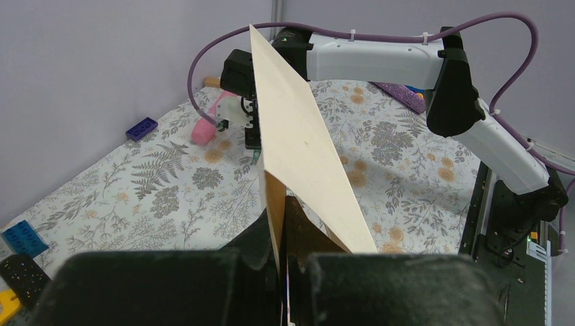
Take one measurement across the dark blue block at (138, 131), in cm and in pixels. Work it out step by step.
Actual span ≈ 6.7 cm
Endpoints: (129, 138), (154, 120)
Span in the image = sqrt((154 - 129)^2 + (138 - 120)^2) = 31 px
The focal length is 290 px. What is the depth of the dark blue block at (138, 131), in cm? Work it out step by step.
Depth = focal length * actual span / span in the image = 290 * 6.7 / 31 = 62.7 cm
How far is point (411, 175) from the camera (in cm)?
65.7
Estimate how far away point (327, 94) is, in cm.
81.5
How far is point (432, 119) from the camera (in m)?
0.42
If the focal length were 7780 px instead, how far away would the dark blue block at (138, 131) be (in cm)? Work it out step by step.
Depth = focal length * actual span / span in the image = 7780 * 6.7 / 31 = 1681.5 cm
